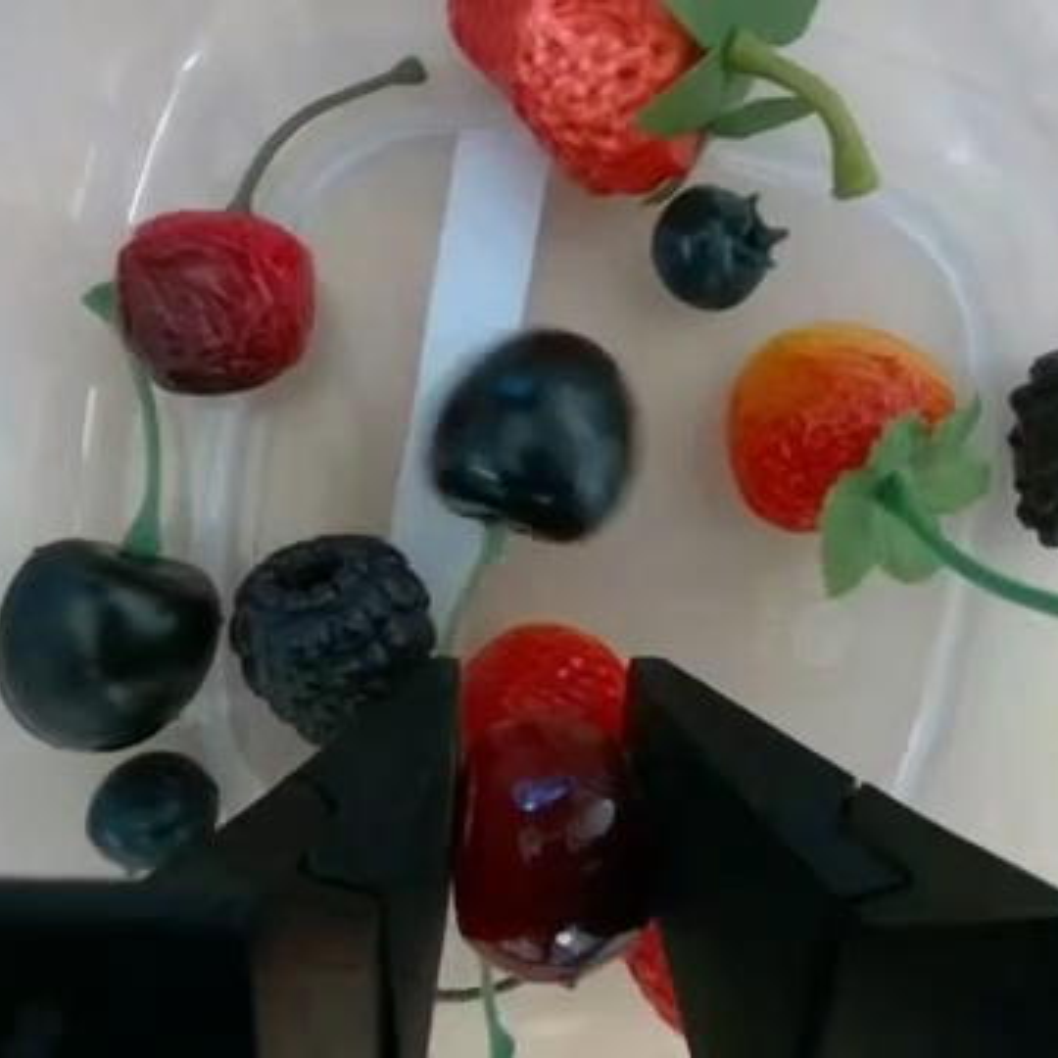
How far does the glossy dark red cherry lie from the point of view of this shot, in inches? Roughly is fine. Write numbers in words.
Three inches

